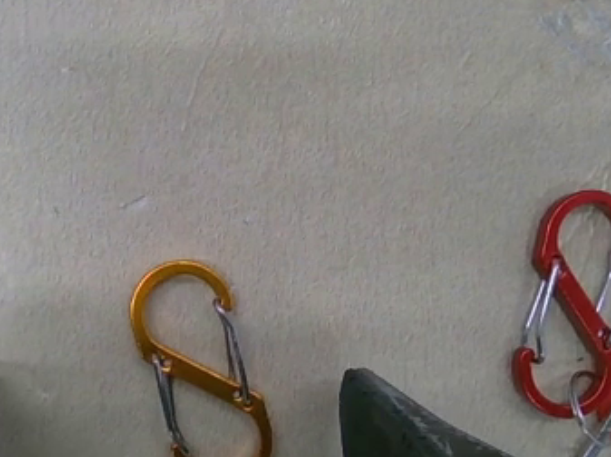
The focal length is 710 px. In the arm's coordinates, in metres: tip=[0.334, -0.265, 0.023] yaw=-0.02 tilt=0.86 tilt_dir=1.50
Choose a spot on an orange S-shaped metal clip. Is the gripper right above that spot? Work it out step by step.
Orange S-shaped metal clip: at (169, 365)
Where the gripper would land: (162, 382)
Gap right in the picture ≈ 0.002 m
Gap up in the picture ≈ 0.004 m
Picture right, in the arm's axes = (cos(yaw), sin(yaw)) = (cos(-0.02), sin(-0.02)) = (1.000, -0.020)
Picture up, in the arm's axes = (-sin(yaw), cos(yaw)) = (0.020, 1.000)
Move = gap right × picture right + gap up × picture up = 0.002 × (1.000, -0.020) + 0.004 × (0.020, 1.000) = (0.002, 0.004) m
New position = tip + move = (0.334, -0.265) + (0.002, 0.004) = (0.336, -0.261) m
Distance to move = √(0.002² + 0.004²) = 0.004 m
Lined up (within 0.02 m)? 0.004 < 0.02, so yes
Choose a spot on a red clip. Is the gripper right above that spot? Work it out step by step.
Red clip: at (561, 283)
Where the gripper would land: (162, 382)
Gap right in the picture ≈ 0.089 m
Gap up in the picture ≈ 0.021 m
Picture right, in the arm's axes = (cos(yaw), sin(yaw)) = (cos(-0.02), sin(-0.02)) = (1.000, -0.020)
Picture up, in the arm's axes = (-sin(yaw), cos(yaw)) = (0.020, 1.000)
Move = gap right × picture right + gap up × picture up = 0.089 × (1.000, -0.020) + 0.021 × (0.020, 1.000) = (0.089, 0.019) m
New position = tip + move = (0.334, -0.265) + (0.089, 0.019) = (0.423, -0.246) m
Distance to move = √(0.089² + 0.019²) = 0.091 m
Lined up (within 0.02 m)? 0.091 ≥ 0.02, so no
